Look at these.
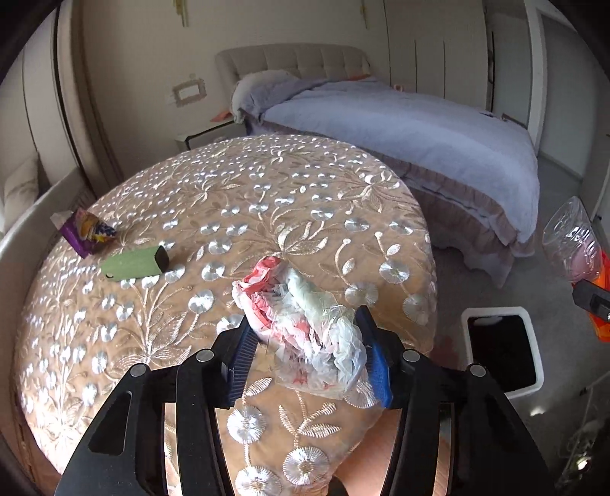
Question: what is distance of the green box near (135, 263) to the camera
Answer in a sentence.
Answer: The green box near (135, 263) is at a depth of 19.6 cm.

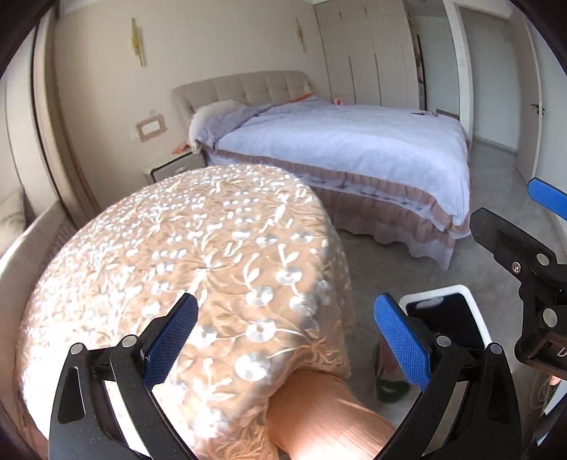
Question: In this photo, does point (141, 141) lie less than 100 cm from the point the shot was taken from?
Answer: No

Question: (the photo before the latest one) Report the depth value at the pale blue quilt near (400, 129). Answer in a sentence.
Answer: The depth of the pale blue quilt near (400, 129) is 75.5 cm.

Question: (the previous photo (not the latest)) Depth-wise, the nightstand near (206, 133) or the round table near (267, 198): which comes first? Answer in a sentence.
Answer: From the camera's viewpoint, the closer of the nightstand near (206, 133) and the round table near (267, 198) is the round table.

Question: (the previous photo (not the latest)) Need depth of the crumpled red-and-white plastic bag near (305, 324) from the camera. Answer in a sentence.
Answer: The z-distance from the camera to the crumpled red-and-white plastic bag near (305, 324) is 8.0 cm.

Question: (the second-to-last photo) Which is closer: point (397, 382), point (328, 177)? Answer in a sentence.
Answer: Of point (397, 382) and point (328, 177), the one in front from the camera's view is point (397, 382).

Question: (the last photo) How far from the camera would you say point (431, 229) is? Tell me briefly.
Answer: Measured from the camera, point (431, 229) is 70.4 cm away.

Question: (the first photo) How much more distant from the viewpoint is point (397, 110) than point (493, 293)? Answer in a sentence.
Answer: From the camera, point (397, 110) is more distant than point (493, 293) by 18.9 cm.

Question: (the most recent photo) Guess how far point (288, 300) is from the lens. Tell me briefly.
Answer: From the lens, point (288, 300) is about 18.3 cm away.

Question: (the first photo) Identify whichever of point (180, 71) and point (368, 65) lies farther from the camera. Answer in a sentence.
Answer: Of point (180, 71) and point (368, 65), the one farther from the camera is point (368, 65).

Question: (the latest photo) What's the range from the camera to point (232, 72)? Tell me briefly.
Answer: Point (232, 72) lies at roughly 183.1 cm from the camera.

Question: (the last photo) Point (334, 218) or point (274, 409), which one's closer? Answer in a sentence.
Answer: Of point (274, 409) and point (334, 218), the shallower in depth is point (274, 409).

